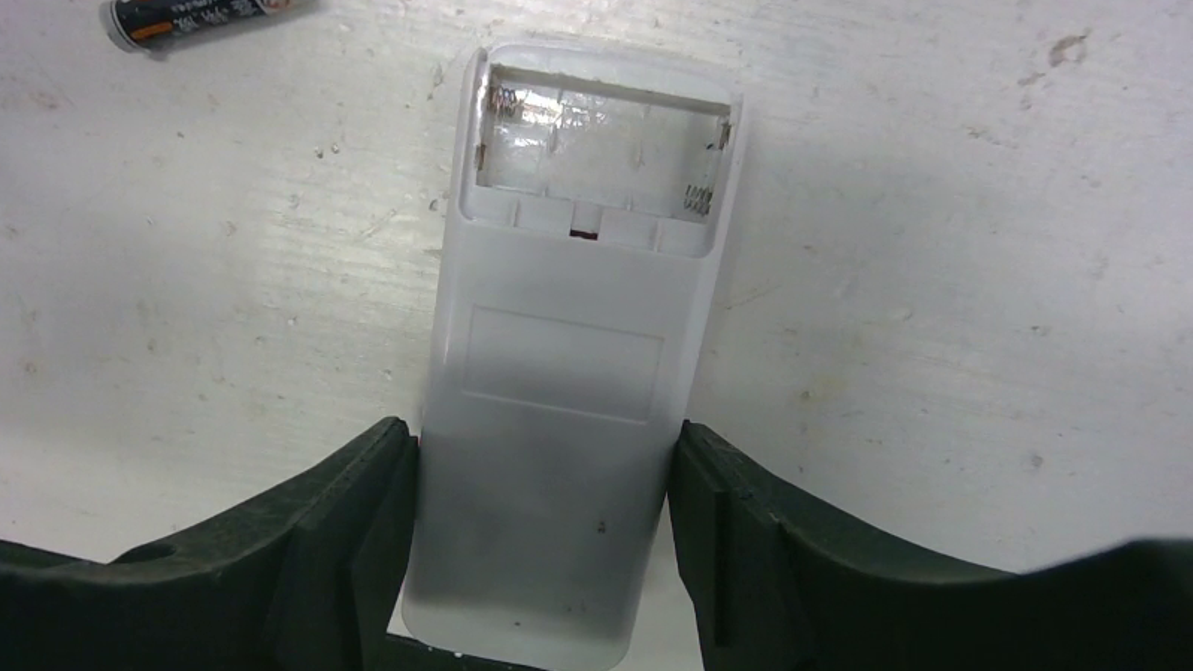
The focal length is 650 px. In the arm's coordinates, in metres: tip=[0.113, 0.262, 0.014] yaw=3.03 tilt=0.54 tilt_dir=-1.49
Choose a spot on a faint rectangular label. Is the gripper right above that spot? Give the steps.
Faint rectangular label: at (548, 362)
Going straight down, the gripper lands at: (542, 432)
Offset right in the picture ~ 0.003 m
Offset up in the picture ~ 0.022 m
Picture right, in the arm's axes = (cos(yaw), sin(yaw)) = (cos(3.03), sin(3.03)) = (-0.994, 0.111)
Picture up, in the arm's axes = (-sin(yaw), cos(yaw)) = (-0.111, -0.994)
Move = offset right * picture right + offset up * picture up = 0.003 * (-0.994, 0.111) + 0.022 * (-0.111, -0.994) = (-0.005, -0.022) m
New position = tip + move = (0.113, 0.262) + (-0.005, -0.022) = (0.108, 0.240) m
Length of the move = sqrt((-0.005)**2 + (-0.022)**2) = 0.023 m
Lined up (within 0.02 m)? 0.023 >= 0.02, so no
